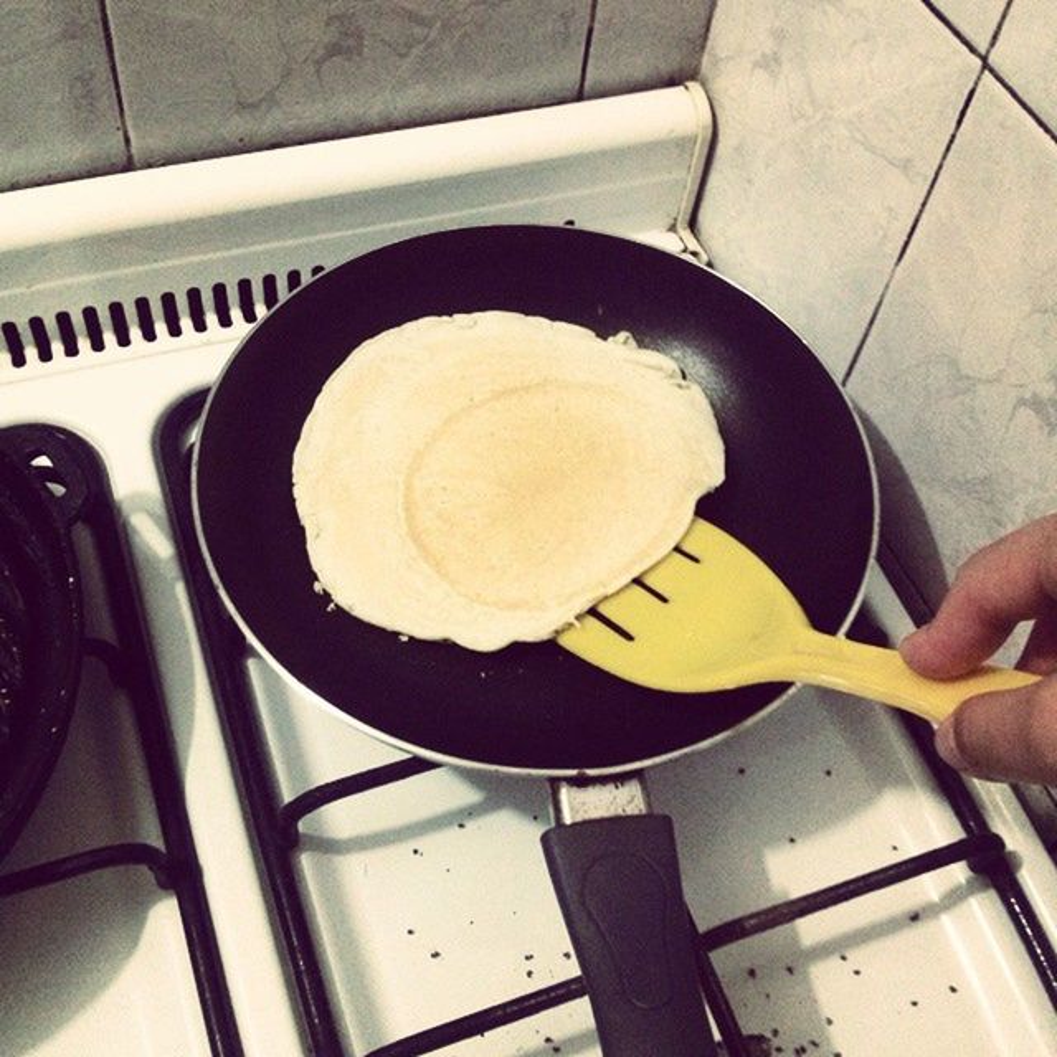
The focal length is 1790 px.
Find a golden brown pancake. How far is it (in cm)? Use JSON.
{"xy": [496, 474], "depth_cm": 66.0}
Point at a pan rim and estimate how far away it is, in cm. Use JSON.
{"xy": [522, 768], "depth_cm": 57.9}
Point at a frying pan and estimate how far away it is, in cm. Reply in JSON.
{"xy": [544, 682], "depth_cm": 62.5}
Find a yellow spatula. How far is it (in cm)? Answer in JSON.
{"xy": [747, 635], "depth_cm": 61.0}
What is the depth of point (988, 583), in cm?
54.8
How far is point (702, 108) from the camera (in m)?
0.733
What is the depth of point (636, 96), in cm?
72.9
